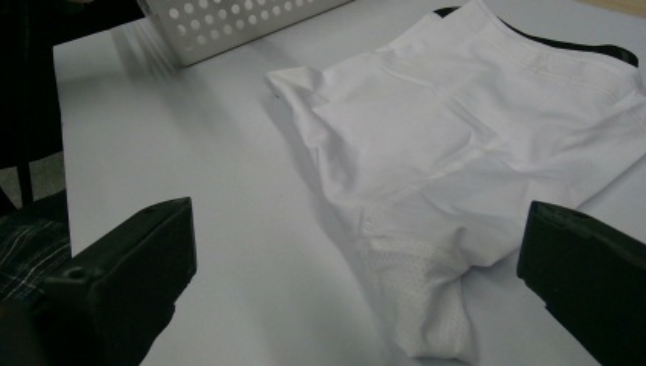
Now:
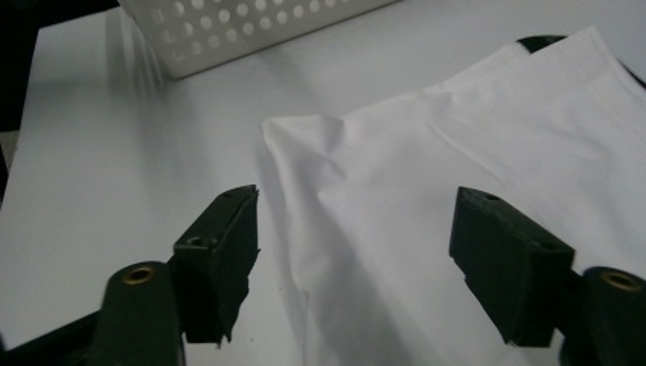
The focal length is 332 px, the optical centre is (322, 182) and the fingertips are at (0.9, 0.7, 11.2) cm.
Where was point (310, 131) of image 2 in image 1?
[300, 77]
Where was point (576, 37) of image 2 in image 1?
[469, 4]
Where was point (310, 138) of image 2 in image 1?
[301, 80]
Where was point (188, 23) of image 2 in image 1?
[196, 20]
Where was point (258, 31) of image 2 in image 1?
[247, 25]
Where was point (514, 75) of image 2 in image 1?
[433, 32]
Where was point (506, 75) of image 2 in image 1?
[428, 33]
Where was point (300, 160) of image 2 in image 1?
[298, 91]
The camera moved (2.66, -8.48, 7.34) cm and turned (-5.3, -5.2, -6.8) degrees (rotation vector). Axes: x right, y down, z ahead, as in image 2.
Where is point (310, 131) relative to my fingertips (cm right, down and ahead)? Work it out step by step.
Same point in image 1: (300, 77)
Lens distortion: small
Corrected for the turn = (300, 77) rotated by (5.3, 5.2, 6.8) degrees = (345, 42)
Shift in y = 42 − 131 = -89 px
Pixels from centre = 42 − 182 = -140 px
Depth = (focal length × move down − pixels from centre × move ahead) / shift = (332 × (-8.48) − (-140) × 7.34) / (-89) = (-2815.36 − (-1027.6)) / (-89) = -1787.76 / (-89) = 20.1 cm
Right of the camera = (x − centre x) × depth / focal length = (310 − 322) × 20.1 / 332 = -0.7 cm
Down from the camera = (y − centre y) × depth / focal length = (131 − 182) × 20.1 / 332 = -3.1 cm
Offset = (right, down, depth) − fingertips = (-0.7, -3.1, 20.1) − (0.9, 0.7, 11.2) = (-1.6, -3.8, 8.9) cm
Between the fingers? no
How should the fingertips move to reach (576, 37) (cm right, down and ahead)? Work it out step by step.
Same point in image 1: (469, 4)
Lens distortion: small
Corrected for the turn = (469, 4) rotated by (5.3, 5.2, 6.8) degrees = (541, -25)
Shift in y = -25 − 37 = -62 px
Pixels from centre = -25 − 182 = -207 px
Depth = (focal length × move down − pixels from centre × move ahead) / shift = (332 × (-8.48) − (-207) × 7.34) / (-62) = (-2815.36 − (-1519.38)) / (-62) = -1295.98 / (-62) = 20.9 cm
Right of the camera ≈ 16.1 cm
Down from the camera ≈ -9.3 cm
Offset = (right, down, depth) − fingertips = (16.1, -9.3, 20.9) − (0.9, 0.7, 11.2) = (15.2, -10.0, 9.7) cm
Between the fingers? no
